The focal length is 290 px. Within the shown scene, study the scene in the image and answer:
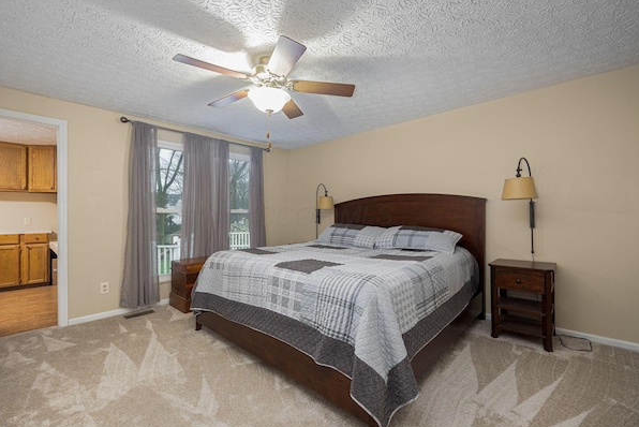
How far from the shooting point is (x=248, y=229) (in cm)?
478

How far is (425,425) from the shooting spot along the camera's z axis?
159 centimetres

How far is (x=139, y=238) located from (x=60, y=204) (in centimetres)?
81

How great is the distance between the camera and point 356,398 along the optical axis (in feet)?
4.70

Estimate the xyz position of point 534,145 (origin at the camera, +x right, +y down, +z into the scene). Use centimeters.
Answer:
(211, -67, 285)

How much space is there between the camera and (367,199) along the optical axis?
164 inches

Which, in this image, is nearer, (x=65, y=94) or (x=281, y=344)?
(x=281, y=344)

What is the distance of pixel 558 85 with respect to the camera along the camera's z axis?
2.72m

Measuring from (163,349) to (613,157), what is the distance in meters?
4.18

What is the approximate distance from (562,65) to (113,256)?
15.8ft

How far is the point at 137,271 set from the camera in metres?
3.51

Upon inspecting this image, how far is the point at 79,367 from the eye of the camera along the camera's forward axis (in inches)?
88.4

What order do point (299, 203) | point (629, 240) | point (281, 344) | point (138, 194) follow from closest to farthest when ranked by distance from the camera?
point (281, 344), point (629, 240), point (138, 194), point (299, 203)

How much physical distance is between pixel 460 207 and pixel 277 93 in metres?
2.38

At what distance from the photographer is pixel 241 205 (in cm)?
473

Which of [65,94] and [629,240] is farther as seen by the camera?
[65,94]

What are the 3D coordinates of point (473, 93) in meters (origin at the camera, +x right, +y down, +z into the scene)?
(1.55, -1.20, 2.93)

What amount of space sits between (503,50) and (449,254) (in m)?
1.71

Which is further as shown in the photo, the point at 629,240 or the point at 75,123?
the point at 75,123

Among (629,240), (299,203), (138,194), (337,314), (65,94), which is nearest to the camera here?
(337,314)

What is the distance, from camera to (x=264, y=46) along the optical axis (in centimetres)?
209

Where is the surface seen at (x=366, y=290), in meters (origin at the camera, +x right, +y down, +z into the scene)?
(0.26, 0.42, 1.61)

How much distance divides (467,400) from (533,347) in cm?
114
